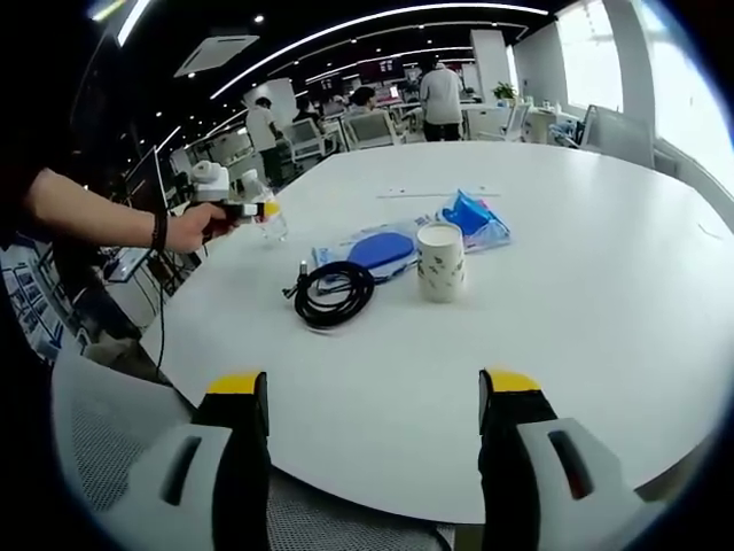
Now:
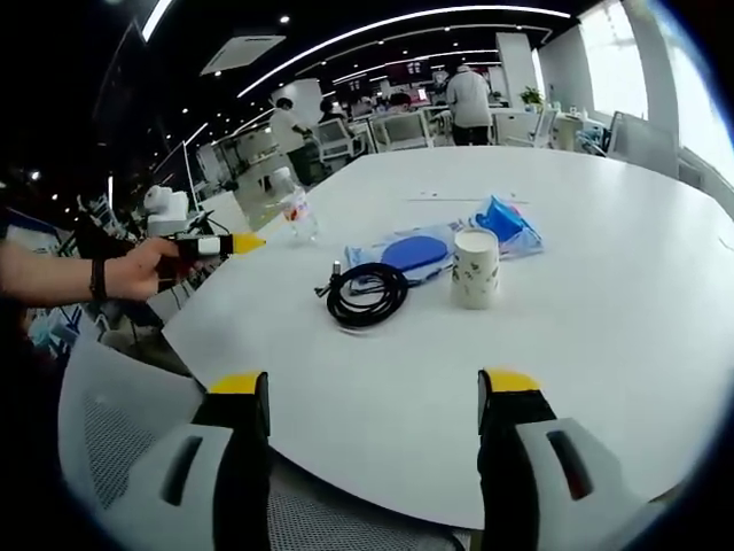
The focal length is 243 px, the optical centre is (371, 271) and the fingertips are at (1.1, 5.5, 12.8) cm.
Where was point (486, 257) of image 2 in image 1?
[450, 251]
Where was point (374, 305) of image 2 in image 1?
[341, 304]
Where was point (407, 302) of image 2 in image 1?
[374, 299]
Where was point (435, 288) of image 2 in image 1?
[401, 284]
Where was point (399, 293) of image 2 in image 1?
[365, 290]
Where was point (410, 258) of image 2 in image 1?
[376, 256]
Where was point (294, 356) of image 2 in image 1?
[266, 358]
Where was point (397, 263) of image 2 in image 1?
[363, 261]
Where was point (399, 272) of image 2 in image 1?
[365, 270]
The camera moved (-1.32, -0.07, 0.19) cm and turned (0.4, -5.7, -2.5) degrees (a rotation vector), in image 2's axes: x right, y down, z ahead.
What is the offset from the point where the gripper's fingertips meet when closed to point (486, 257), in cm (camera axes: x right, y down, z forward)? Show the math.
Match in image 1: (450, 251)
Lens distortion: small
Without the rotation = (450, 251) rotated by (-0.4, 5.7, 2.5) degrees = (478, 256)
Parallax in x = 478 - 486 = -8 px, too small to triangulate
Depth by eye ≈ 24.5 cm
Right of the camera ≈ 12.7 cm
Down from the camera ≈ -1.5 cm
Offset = (right, down, depth) - fingertips = (12.7, -1.5, 24.5) - (1.1, 5.5, 12.8) = (11.6, -7.0, 11.7) cm
If I closed now, would that point be between the fingertips? no
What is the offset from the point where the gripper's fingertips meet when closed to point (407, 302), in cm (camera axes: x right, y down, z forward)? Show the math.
Match in image 1: (374, 299)
Lens distortion: small
Without the rotation = (374, 299) rotated by (-0.4, 5.7, 2.5) degrees = (397, 302)
Parallax in x = 397 - 407 = -10 px
Pixels from centre = 397 - 371 = 26 px
Depth = (focal length * move right - pixels from centre * move ahead) / parallax = (243 * (-1.32) - 26 * 0.19) / (-10) = (-320.76 - 4.94) / (-10) = -325.7 / (-10) = 32.6 cm
Right of the camera ≈ 5.0 cm
Down from the camera ≈ 4.3 cm
Offset = (right, down, depth) - fingertips = (5.0, 4.3, 32.6) - (1.1, 5.5, 12.8) = (3.9, -1.2, 19.8) cm
If I closed now, would that point be between the fingertips? no
